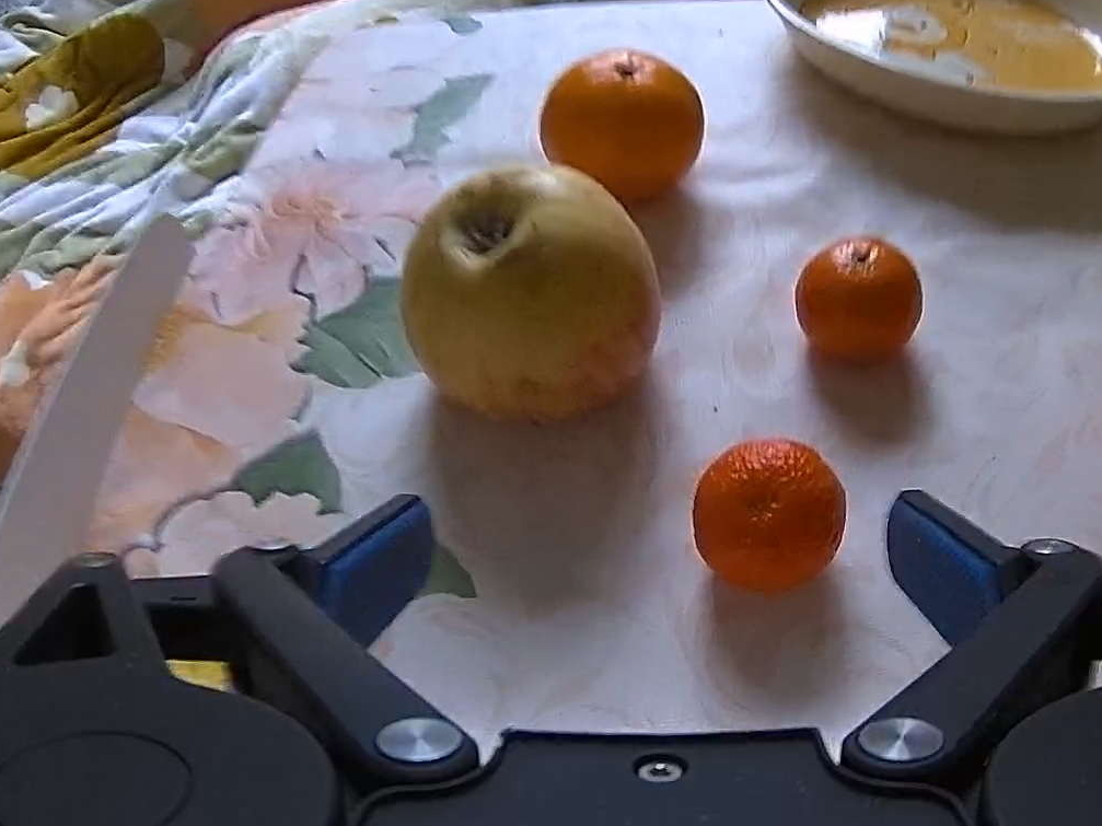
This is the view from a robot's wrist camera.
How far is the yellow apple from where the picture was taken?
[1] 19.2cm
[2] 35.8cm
1
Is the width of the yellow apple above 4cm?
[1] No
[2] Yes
2
